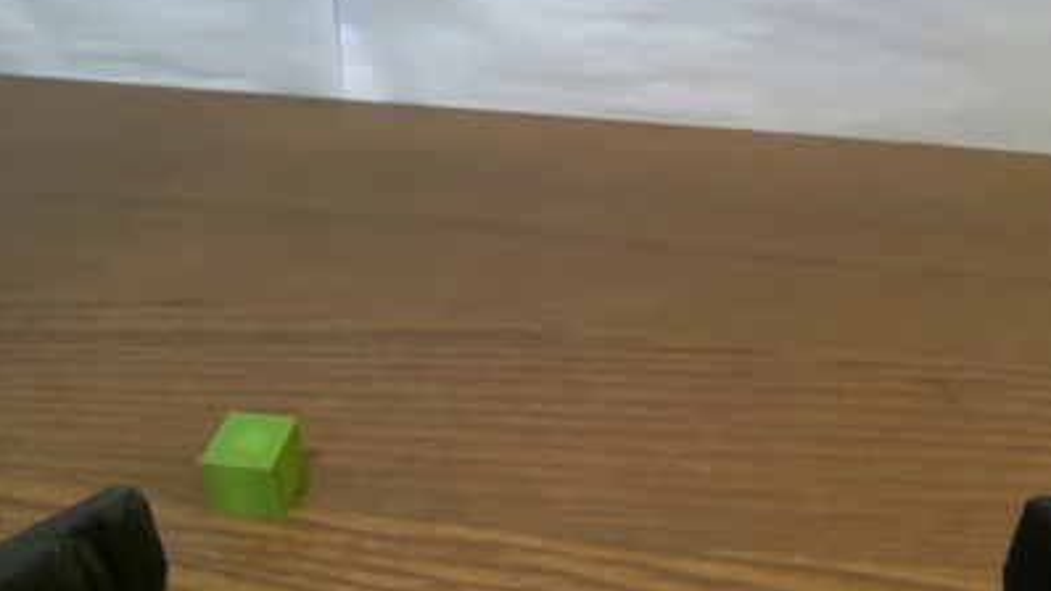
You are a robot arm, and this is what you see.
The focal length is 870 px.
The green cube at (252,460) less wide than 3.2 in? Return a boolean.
True
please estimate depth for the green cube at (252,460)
Approx. 302 mm.
